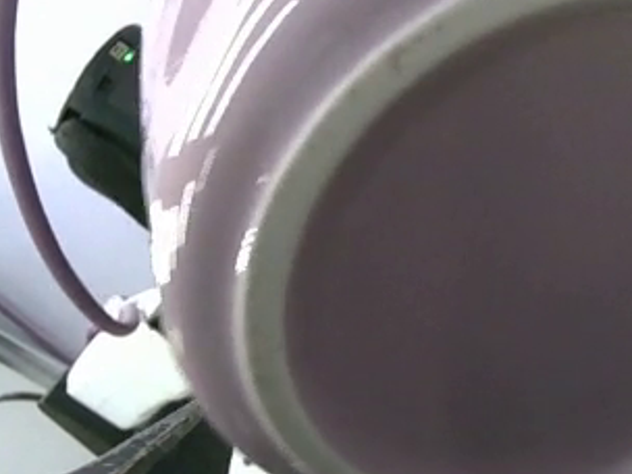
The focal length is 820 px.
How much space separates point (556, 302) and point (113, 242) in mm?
755

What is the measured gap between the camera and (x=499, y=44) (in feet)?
0.214

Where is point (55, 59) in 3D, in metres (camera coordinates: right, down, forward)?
(-0.221, -0.152, 0.761)

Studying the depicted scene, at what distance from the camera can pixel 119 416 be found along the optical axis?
1.782 ft

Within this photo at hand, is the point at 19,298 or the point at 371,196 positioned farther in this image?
the point at 19,298

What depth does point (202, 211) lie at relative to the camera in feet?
0.237

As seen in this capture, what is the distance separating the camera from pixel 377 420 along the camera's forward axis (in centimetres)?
8.6

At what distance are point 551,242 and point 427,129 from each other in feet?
0.064

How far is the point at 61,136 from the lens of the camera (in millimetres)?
315

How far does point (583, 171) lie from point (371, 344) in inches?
1.06

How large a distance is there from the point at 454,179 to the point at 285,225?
0.052 feet

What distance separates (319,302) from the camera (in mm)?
77

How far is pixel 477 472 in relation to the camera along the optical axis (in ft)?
0.301

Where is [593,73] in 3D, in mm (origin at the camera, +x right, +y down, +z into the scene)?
(24, -14, 69)

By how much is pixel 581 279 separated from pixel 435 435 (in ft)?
0.078

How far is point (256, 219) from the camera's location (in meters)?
0.070

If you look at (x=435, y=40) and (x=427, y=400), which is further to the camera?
(x=427, y=400)

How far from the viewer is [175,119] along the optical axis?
0.076 metres

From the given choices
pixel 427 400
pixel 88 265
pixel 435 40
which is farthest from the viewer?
pixel 88 265

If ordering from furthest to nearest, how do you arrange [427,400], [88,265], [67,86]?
1. [88,265]
2. [67,86]
3. [427,400]

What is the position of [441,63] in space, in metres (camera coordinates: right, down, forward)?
(0.010, -0.014, 0.065)
